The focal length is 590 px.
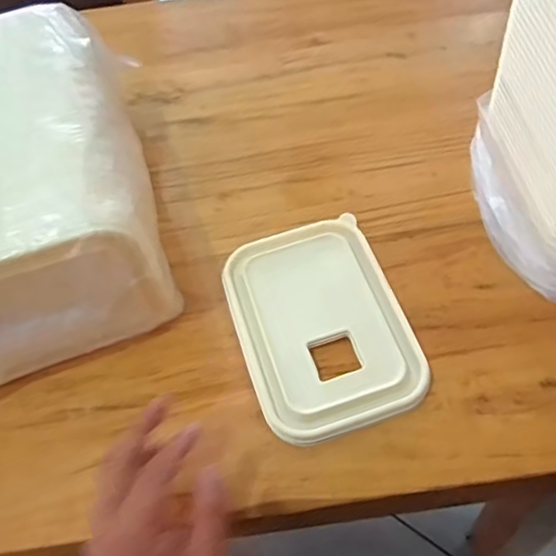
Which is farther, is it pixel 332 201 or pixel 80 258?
pixel 332 201

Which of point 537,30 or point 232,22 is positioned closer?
point 537,30

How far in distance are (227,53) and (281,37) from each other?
0.232 ft

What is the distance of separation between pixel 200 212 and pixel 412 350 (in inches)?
10.16

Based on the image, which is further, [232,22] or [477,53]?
[232,22]

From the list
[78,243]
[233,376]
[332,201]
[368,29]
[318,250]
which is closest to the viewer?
[78,243]

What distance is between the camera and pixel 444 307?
1.633 ft

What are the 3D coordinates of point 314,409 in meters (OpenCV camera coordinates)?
(0.029, 0.103, 0.449)

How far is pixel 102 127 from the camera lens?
1.596 feet

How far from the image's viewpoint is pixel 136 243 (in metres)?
0.443

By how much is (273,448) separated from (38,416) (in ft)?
0.641

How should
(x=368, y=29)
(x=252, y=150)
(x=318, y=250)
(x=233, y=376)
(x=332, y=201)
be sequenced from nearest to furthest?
(x=233, y=376), (x=318, y=250), (x=332, y=201), (x=252, y=150), (x=368, y=29)

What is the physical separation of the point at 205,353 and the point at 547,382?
0.280 m

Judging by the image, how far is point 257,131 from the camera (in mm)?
667

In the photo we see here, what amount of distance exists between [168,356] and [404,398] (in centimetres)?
20.2

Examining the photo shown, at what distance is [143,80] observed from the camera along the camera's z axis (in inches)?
28.62

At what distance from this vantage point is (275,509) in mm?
420

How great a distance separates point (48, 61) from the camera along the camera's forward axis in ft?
1.733

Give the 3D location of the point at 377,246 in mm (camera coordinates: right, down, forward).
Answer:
(92, -28, 543)

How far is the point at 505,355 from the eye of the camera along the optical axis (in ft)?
1.529

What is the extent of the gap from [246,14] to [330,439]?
0.597 metres

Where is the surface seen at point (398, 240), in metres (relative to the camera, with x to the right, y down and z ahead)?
(0.113, -0.034, 0.549)

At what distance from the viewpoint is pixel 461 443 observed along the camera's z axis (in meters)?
0.423
